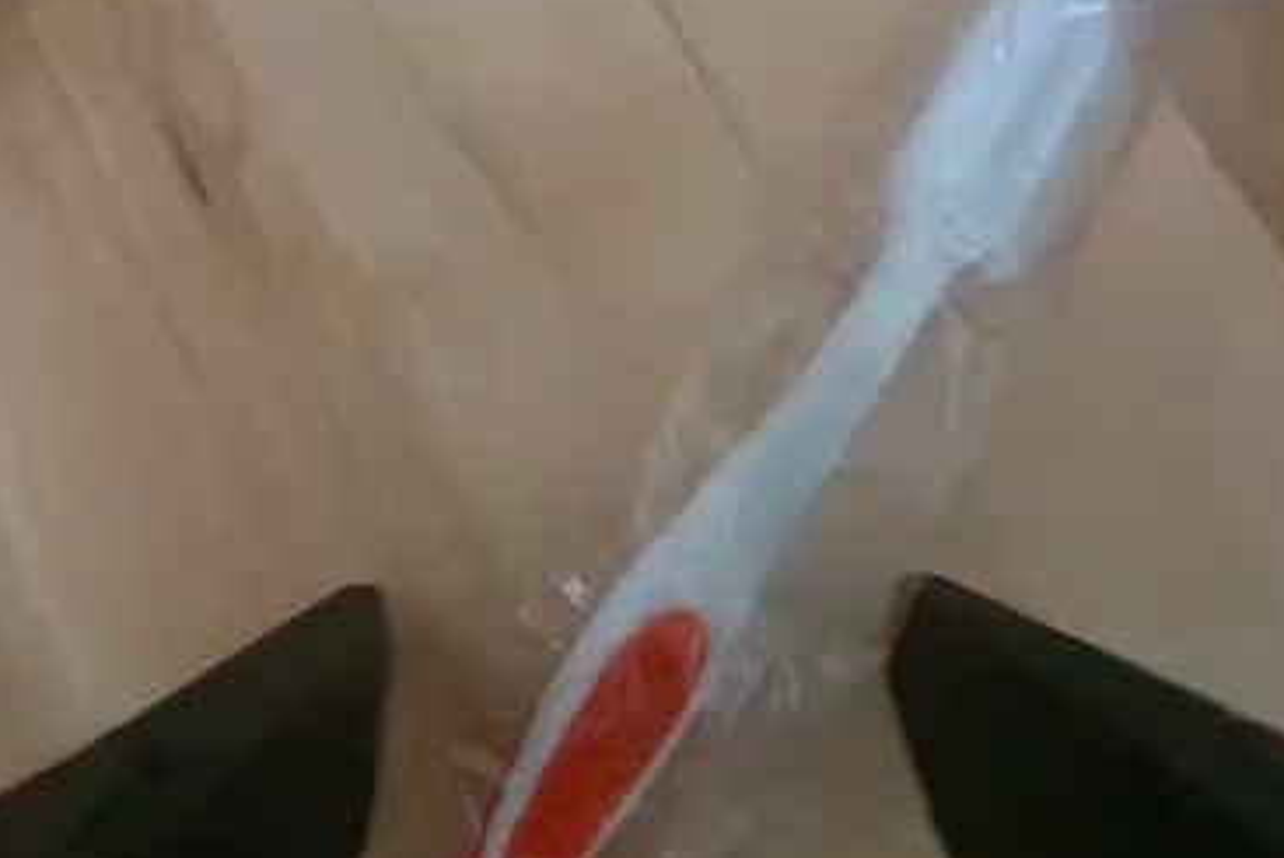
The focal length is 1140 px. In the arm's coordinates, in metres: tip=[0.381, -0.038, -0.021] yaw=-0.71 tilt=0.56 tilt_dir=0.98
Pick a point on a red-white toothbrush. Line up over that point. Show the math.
Red-white toothbrush: pixel (614, 712)
Spot straight below the gripper: (655, 625)
Error right in the picture ≈ -0.003 m
Error up in the picture ≈ -0.008 m
Picture right, in the arm's axes = (cos(yaw), sin(yaw)) = (cos(-0.71), sin(-0.71)) = (0.758, -0.652)
Picture up, in the arm's axes = (-sin(yaw), cos(yaw)) = (0.652, 0.758)
Move = error right × picture right + error up × picture up = -0.003 × (0.758, -0.652) + (-0.008) × (0.652, 0.758) = (-0.007, -0.004) m
Target = tip + move = (0.381, -0.038) + (-0.007, -0.004) = (0.374, -0.042) m
Length of the move = √((-0.007)² + (-0.004)²) = 0.008 m
Lined up before the move (within 0.02 m)? 0.008 < 0.02, so yes
